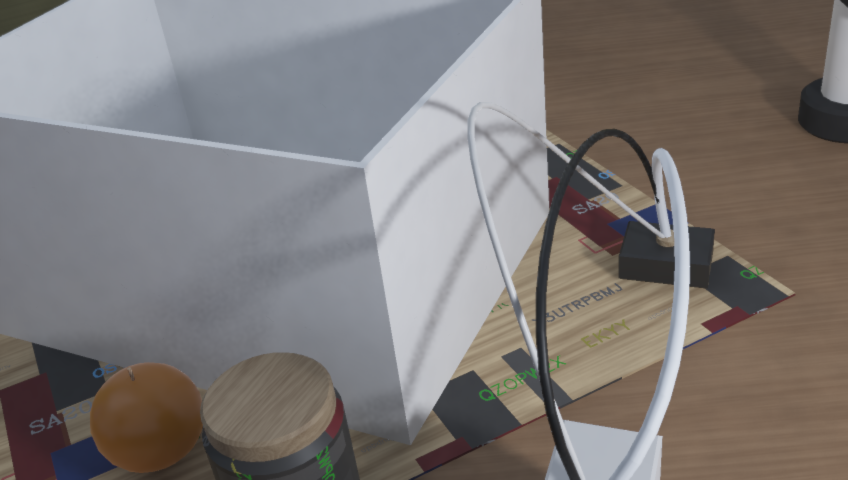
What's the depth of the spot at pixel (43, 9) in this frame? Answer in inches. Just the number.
106.5

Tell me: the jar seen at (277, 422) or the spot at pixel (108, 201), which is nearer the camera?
jar seen at (277, 422)

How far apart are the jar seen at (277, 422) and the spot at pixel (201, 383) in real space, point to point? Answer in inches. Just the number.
8.4

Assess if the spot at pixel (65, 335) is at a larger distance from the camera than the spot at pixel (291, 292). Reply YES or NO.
YES

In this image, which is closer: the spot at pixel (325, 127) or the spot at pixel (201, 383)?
spot at pixel (201, 383)

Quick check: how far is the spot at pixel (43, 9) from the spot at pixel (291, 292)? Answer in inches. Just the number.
96.7

